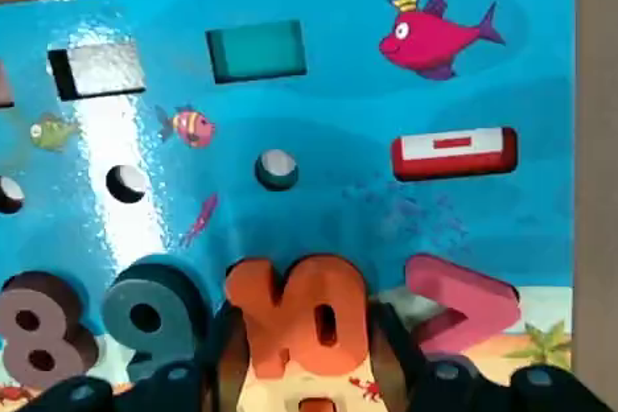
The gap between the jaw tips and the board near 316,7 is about 0.092 meters.
